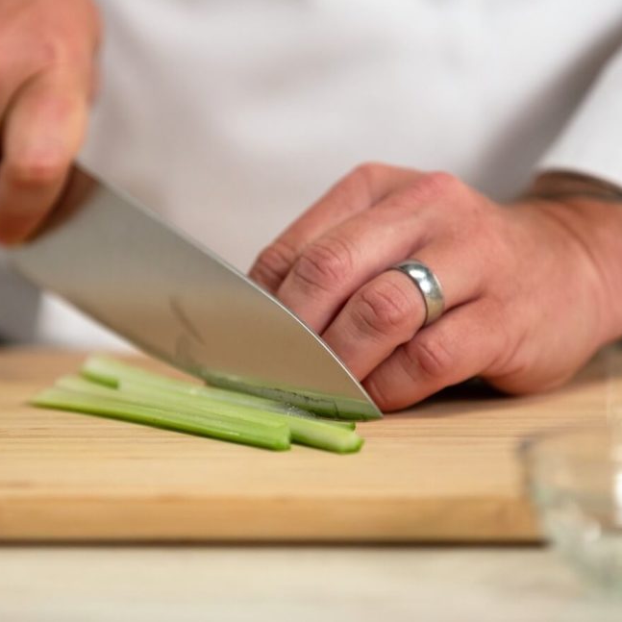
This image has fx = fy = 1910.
Question: Quick one: is the chef's knife under 30 mm wide? (Y/N)
Answer: N.

Question: Quick check: width of the silver ring?
Answer: Around 7 mm, I'd say.

Question: In three-dimensional space, how far apart are the silver ring near <424, 287> and the chef's knife near <181, 303>?
Answer: 97 mm or so.

Question: What is the longest measurement of the silver ring?
Answer: Best guess, 21 mm.

